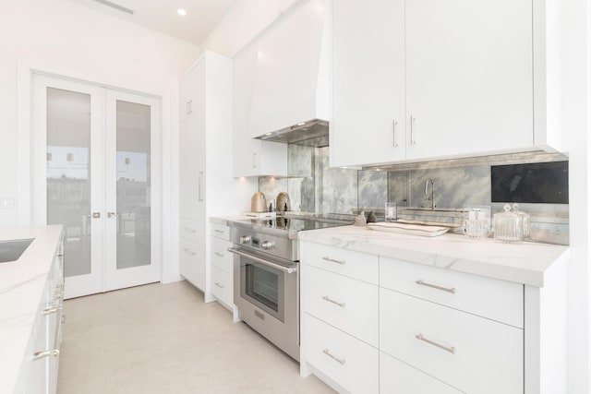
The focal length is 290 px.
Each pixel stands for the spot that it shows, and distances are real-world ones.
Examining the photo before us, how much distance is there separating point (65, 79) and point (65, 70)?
121 millimetres

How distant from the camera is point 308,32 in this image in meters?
2.04

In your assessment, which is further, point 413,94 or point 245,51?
point 245,51

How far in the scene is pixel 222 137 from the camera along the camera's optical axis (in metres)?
3.11

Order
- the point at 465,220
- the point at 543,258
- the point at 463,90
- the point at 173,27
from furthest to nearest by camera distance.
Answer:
the point at 173,27 > the point at 465,220 > the point at 463,90 > the point at 543,258

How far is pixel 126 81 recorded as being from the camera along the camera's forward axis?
3.40 m

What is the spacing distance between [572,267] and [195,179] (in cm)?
307

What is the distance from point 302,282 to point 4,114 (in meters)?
3.23

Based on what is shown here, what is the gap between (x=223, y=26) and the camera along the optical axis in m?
3.37

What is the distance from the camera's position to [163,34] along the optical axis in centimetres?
370

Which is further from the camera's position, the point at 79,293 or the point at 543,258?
the point at 79,293

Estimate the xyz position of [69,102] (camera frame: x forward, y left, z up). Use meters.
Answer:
(3.18, 2.46, 1.02)

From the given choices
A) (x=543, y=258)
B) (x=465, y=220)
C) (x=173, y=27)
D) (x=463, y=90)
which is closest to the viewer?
(x=543, y=258)

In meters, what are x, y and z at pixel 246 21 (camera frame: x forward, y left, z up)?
(2.95, 0.50, 1.77)

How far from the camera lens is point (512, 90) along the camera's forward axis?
3.87 ft

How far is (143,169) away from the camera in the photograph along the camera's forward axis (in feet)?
11.9

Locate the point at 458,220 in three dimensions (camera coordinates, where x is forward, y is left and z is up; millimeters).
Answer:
(1707, -953, -135)

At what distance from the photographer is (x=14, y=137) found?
280cm

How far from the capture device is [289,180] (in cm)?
314

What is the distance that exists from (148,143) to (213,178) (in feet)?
4.15

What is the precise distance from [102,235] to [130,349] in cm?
174

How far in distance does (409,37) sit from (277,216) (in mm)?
1979
